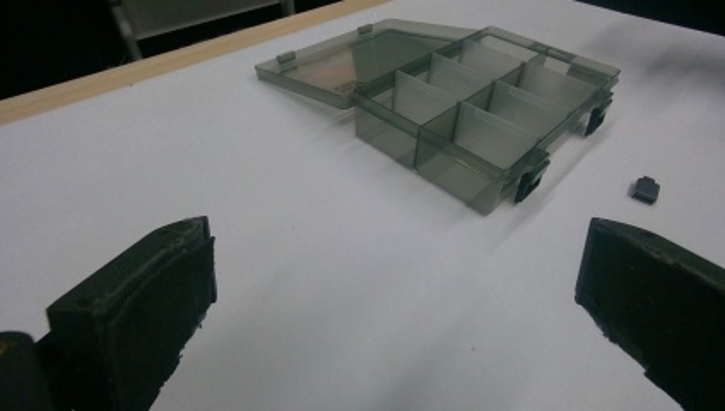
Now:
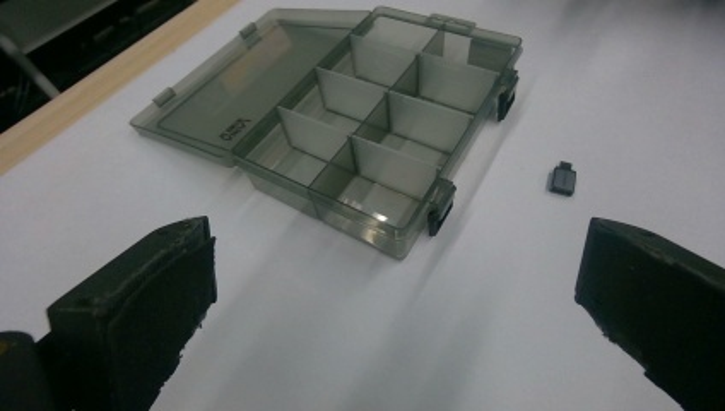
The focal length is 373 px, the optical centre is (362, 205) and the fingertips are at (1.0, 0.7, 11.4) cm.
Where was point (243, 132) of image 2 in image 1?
[358, 87]
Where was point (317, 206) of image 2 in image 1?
[420, 150]
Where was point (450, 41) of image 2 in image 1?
[550, 64]
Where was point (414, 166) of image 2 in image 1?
[516, 134]
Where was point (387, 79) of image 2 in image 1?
[496, 72]
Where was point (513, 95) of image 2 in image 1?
[604, 115]
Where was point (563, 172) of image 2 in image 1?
[647, 183]
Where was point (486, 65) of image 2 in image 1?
[586, 82]
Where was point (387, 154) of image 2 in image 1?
[492, 121]
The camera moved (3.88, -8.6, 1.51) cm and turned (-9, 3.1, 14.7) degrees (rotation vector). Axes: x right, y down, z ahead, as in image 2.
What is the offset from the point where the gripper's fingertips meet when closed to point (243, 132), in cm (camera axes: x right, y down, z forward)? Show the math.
Same point in image 1: (358, 87)
Lens distortion: small
With the camera's turn undone = (358, 87) rotated by (9, -3.1, -14.7) degrees = (297, 27)
Shift in y = 27 - 132 = -105 px
Pixels from centre = 27 - 205 = -178 px
Depth = (focal length * move down - pixels from centre * move ahead) / shift = (373 * (-8.6) - (-178) * 1.51) / (-105) = (-3207.8 - (-268.78)) / (-105) = -2939.02 / (-105) = 28.0 cm
Right of the camera = (x - centre x) * depth / focal length = (243 - 362) * 28.0 / 373 = -8.9 cm
Down from the camera = (y - centre y) * depth / focal length = (132 - 205) * 28.0 / 373 = -5.5 cm
Offset = (right, down, depth) - fingertips = (-8.9, -5.5, 28.0) - (1.0, 0.7, 11.4) = (-9.9, -6.2, 16.6) cm
Would the fingertips close on that exact spot? no
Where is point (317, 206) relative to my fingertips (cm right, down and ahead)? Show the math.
Same point in image 1: (420, 150)
Lens distortion: small
With the camera's turn undone = (420, 150) rotated by (9, -3.1, -14.7) degrees = (378, 78)
Shift in y = 78 - 206 = -128 px
Pixels from centre = 78 - 205 = -127 px
Depth = (focal length * move down - pixels from centre * move ahead) / shift = (373 * (-8.6) - (-127) * 1.51) / (-128) = (-3207.8 - (-191.77)) / (-128) = -3016.03 / (-128) = 23.6 cm
Right of the camera = (x - centre x) * depth / focal length = (317 - 362) * 23.6 / 373 = -2.8 cm
Down from the camera = (y - centre y) * depth / focal length = (206 - 205) * 23.6 / 373 = 0.1 cm
Offset = (right, down, depth) - fingertips = (-2.8, 0.1, 23.6) - (1.0, 0.7, 11.4) = (-3.8, -0.6, 12.2) cm
Would the fingertips close on that exact spot? no
